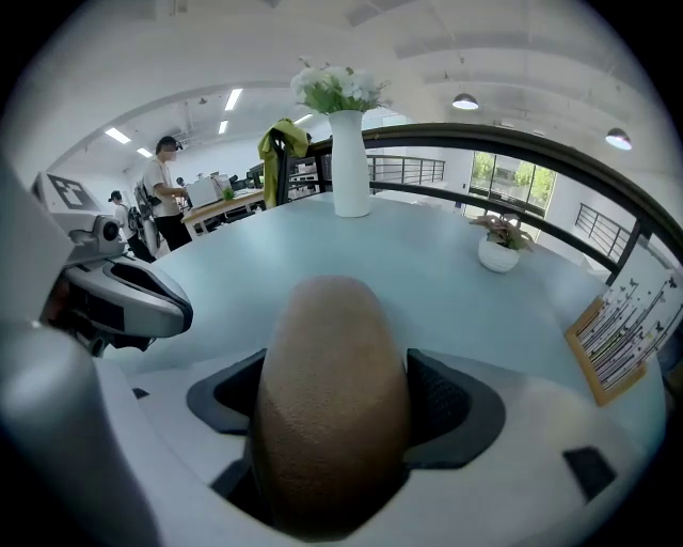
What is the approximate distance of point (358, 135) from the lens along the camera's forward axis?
0.929ft

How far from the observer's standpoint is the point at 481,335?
0.114 metres

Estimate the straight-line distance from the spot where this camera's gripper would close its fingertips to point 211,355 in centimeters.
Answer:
12.2

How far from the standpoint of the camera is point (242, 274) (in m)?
0.226

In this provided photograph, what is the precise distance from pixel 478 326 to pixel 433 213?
1.135ft

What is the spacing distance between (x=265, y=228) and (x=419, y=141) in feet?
1.865

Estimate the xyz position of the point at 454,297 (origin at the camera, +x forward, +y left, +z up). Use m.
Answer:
(0.155, -0.124, -0.030)

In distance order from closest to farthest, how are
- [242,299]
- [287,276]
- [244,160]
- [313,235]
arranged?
[242,299] < [287,276] < [313,235] < [244,160]

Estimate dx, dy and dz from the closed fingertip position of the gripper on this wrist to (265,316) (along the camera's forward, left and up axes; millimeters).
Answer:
(52, 73, 3)

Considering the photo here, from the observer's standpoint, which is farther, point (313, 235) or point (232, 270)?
point (313, 235)

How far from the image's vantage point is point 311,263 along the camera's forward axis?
0.759ft

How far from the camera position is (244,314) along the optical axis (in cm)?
16.1

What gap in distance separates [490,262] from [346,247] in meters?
0.217

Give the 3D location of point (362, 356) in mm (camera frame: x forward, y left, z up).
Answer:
(64, -9, -37)

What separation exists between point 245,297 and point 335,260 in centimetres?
13.1

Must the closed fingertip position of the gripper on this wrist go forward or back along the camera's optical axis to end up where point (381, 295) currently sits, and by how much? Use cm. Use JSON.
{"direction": "forward", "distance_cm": 6.4}

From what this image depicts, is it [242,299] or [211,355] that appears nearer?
[211,355]

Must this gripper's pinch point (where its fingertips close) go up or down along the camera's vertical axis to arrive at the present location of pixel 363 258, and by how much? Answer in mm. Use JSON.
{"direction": "up", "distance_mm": 70}

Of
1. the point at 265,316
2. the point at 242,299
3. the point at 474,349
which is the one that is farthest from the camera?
the point at 242,299

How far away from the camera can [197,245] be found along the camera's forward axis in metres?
0.358

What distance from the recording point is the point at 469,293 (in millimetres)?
157

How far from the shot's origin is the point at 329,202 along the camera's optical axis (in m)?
0.521

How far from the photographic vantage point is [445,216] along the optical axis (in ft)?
1.180

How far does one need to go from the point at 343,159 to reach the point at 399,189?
15.57 inches

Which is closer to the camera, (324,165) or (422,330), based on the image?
(422,330)

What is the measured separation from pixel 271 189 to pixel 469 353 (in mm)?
1066

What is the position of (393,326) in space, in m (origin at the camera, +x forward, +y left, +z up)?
(0.138, -0.047, -0.051)
